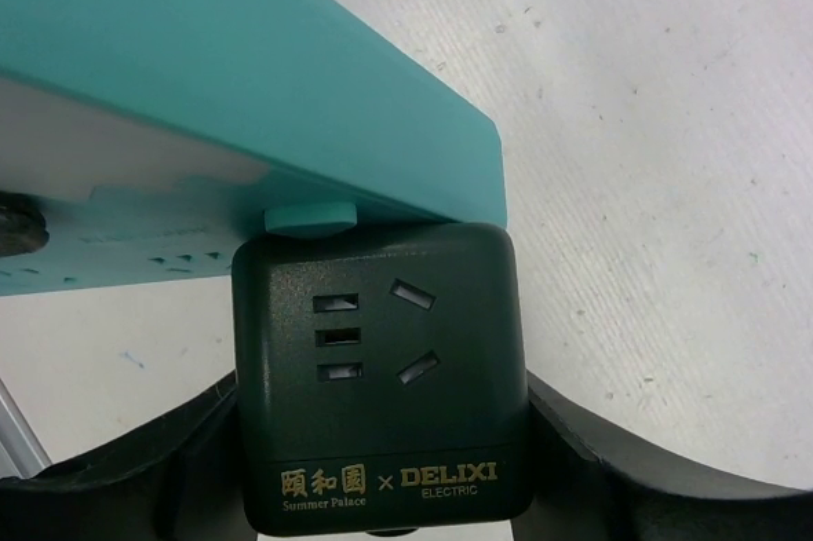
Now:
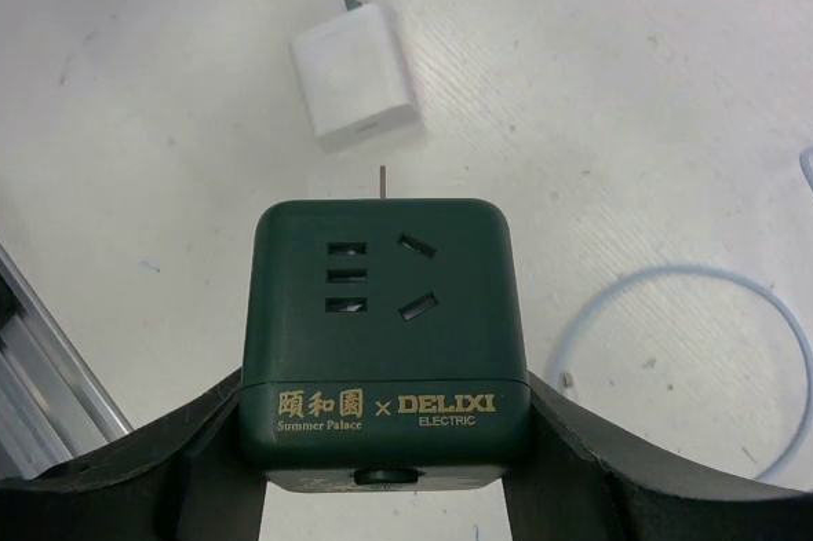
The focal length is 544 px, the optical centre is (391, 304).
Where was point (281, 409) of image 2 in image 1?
moved
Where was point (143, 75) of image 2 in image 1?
hidden
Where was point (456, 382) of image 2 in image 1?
moved
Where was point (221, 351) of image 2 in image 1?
hidden
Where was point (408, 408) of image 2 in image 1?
moved
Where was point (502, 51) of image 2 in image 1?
[587, 224]
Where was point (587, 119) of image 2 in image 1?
[663, 323]
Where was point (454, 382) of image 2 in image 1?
moved
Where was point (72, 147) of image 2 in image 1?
hidden
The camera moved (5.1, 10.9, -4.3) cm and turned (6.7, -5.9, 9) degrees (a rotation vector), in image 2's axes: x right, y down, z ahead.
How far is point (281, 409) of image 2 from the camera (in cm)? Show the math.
Same point in image 1: it moved, so can't triangulate
Depth by eye ≈ 9.7 cm
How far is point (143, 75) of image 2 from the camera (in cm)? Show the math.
Same point in image 1: hidden, so can't triangulate
Depth by eye ≈ 34.1 cm
